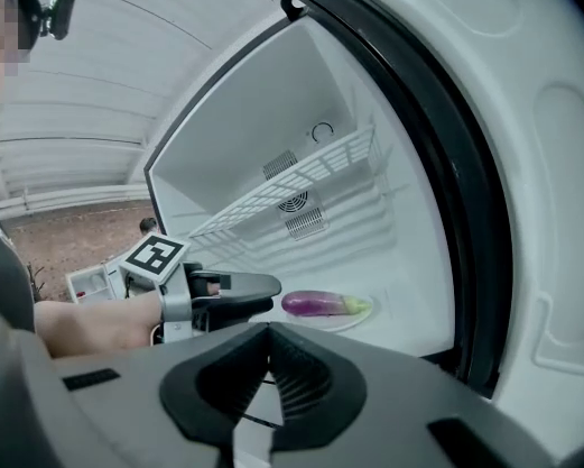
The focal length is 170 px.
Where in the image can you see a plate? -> (352, 321)
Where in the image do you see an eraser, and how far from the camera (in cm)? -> Eraser not found
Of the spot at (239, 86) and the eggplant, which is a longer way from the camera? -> eggplant
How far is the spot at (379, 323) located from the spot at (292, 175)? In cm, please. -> 24.8
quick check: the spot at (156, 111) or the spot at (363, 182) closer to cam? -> spot at (363, 182)
